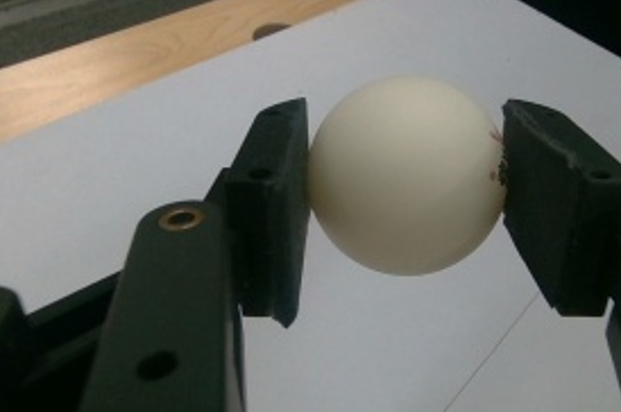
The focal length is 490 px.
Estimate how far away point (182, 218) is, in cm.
7.8
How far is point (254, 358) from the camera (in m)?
0.24
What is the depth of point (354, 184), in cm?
10.4
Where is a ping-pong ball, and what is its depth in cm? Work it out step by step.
Location: (404, 189)
Edges: (406, 78), (406, 272)
Size in the image = 272 − 78 = 194 px
Physical size ≈ 4.4 cm
Distance from the camera = focal length × physical size / size in the image = 490 × 4.4 / 194 = 11.1 cm
